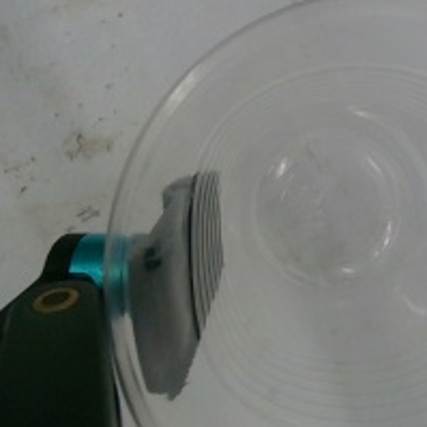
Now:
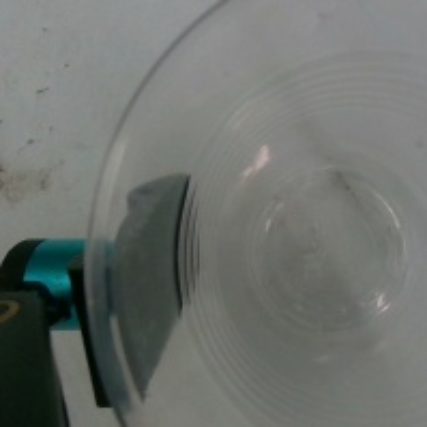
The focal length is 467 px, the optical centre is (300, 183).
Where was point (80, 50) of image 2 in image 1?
[135, 60]
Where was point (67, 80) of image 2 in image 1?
[126, 79]
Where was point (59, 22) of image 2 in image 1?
[121, 40]
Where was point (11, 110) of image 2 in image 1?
[88, 98]
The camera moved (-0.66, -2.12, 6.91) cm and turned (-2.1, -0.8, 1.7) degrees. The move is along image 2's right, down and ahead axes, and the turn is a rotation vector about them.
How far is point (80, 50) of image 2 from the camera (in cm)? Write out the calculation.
In image 1: (135, 60)
Lens distortion: small
With the camera's turn undone = (135, 60) rotated by (2.1, 0.8, -1.7) degrees = (137, 47)
Disparity in x = 137 - 80 = 57 px
Pixels from centre = 137 - 300 = -163 px
Depth = (focal length * move right - pixels from centre * move ahead) / disparity = (467 * (-0.66) - (-163) * 6.91) / 57 = (-308.22 - (-1126.33)) / 57 = 818.11 / 57 = 14.4 cm
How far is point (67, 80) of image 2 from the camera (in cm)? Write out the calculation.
In image 1: (126, 79)
Lens distortion: small
With the camera's turn undone = (126, 79) rotated by (2.1, 0.8, -1.7) degrees = (129, 67)
Disparity in x = 129 - 67 = 62 px
Pixels from centre = 129 - 300 = -171 px
Depth = (focal length * move right - pixels from centre * move ahead) / disparity = (467 * (-0.66) - (-171) * 6.91) / 62 = (-308.22 - (-1181.61)) / 62 = 873.39 / 62 = 14.1 cm
